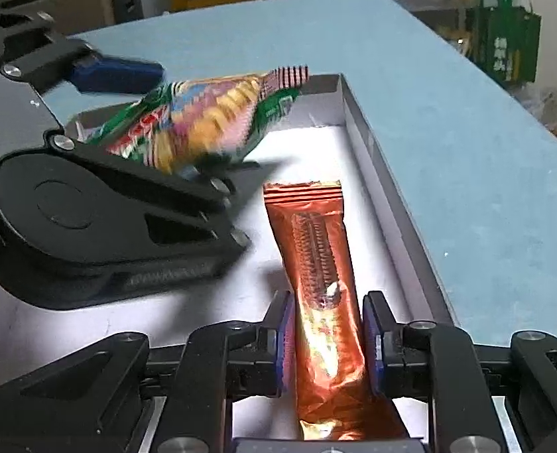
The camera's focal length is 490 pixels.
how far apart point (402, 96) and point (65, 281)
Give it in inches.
It's about 11.9 in.
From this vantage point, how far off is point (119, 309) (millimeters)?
About 218 mm from the camera.
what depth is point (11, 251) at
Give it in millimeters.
Roughly 122 mm from the viewpoint.
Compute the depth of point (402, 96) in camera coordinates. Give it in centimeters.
Depth: 36.2 cm.
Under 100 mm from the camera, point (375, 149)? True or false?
false
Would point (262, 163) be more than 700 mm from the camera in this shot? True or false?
false
